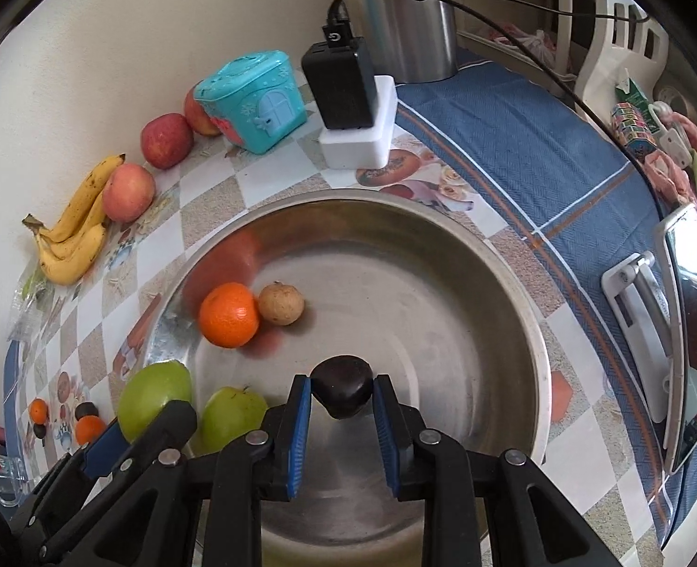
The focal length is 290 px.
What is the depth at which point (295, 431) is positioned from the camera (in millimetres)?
79

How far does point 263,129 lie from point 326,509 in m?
0.296

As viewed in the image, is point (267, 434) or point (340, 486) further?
point (340, 486)

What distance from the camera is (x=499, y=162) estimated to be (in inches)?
7.54

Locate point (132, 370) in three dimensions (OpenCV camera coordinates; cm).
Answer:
(-18.6, 7.0, 18.7)

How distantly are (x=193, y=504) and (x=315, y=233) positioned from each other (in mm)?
158

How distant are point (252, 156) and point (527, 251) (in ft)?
0.830

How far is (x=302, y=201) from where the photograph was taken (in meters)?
0.169

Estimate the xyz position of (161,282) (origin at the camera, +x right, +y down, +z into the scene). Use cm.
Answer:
(-16.5, -0.5, 21.6)

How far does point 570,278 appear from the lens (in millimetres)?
144

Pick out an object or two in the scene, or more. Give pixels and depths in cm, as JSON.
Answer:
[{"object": "blue cloth", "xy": [526, 142], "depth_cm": 19.6}, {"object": "tangerine", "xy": [229, 314], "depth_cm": 15.1}, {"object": "steel basin", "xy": [517, 325], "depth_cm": 11.4}, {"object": "dark chestnut-like fruit", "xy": [342, 393], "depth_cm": 11.2}, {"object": "black charger", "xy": [341, 88], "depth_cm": 16.0}, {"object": "white block", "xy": [360, 145], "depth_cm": 19.4}]

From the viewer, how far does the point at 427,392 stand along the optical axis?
0.458 feet

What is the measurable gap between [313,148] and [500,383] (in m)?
0.234

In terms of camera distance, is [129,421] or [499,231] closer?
[129,421]

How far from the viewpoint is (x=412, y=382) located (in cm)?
14.4

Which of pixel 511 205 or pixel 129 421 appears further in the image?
pixel 511 205

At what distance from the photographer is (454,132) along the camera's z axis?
0.214 metres

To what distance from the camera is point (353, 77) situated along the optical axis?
0.150m
